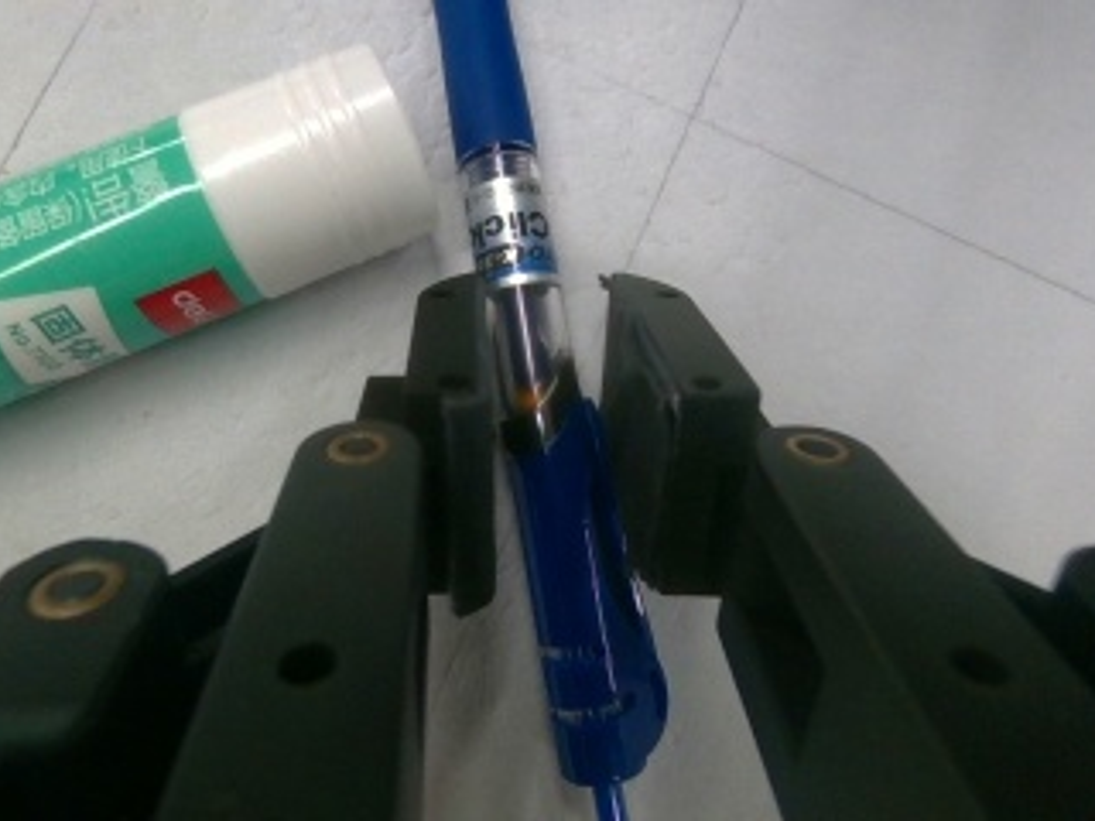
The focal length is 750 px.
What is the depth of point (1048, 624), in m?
0.062
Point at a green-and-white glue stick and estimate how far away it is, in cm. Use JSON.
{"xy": [63, 278], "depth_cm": 8.5}
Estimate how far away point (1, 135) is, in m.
0.111
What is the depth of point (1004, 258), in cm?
11.8
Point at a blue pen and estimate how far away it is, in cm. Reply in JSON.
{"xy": [525, 289], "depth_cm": 9.6}
